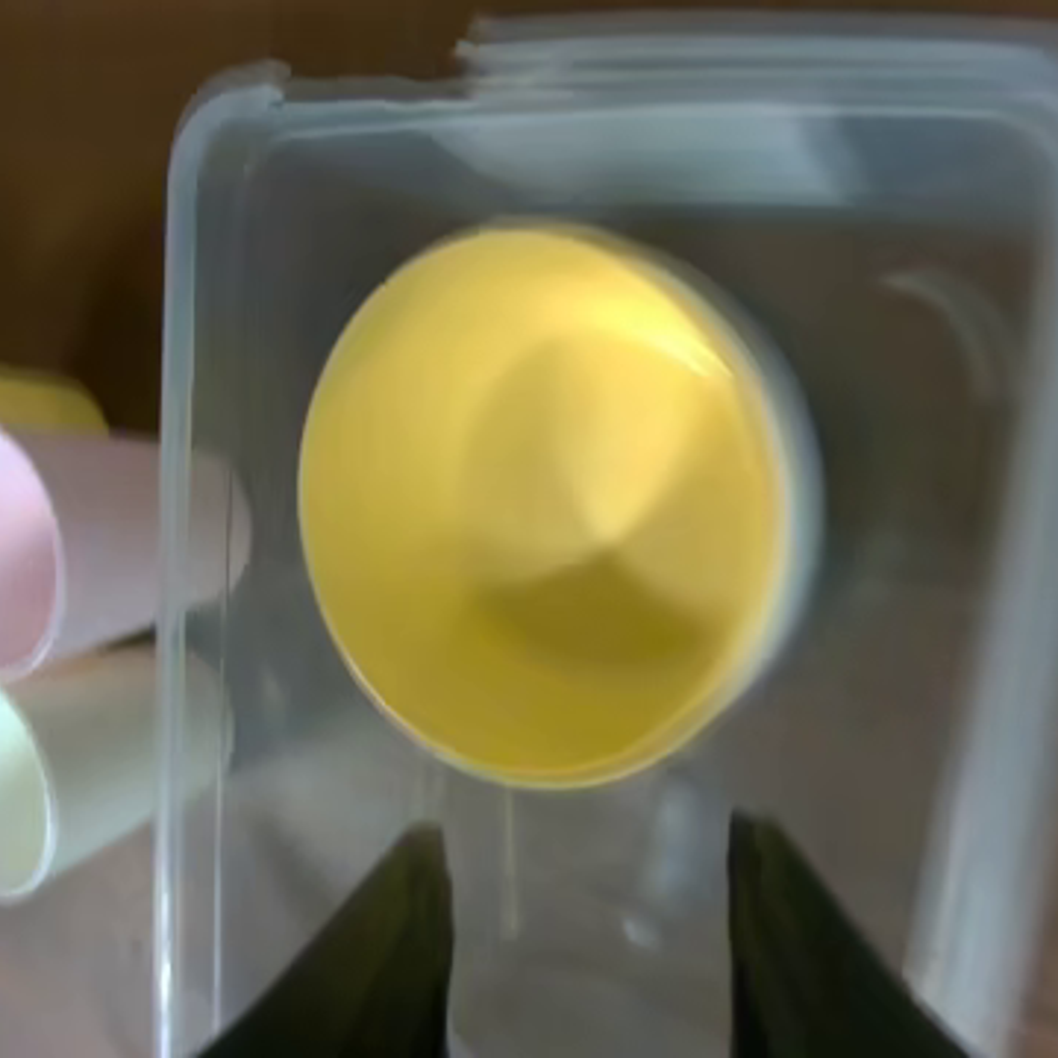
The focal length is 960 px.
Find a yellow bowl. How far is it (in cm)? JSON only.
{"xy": [556, 518], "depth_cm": 25.5}
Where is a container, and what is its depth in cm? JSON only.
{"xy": [903, 218], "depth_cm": 22.7}
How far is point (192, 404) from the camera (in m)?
0.21
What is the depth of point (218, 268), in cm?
21.3
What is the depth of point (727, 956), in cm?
27.0
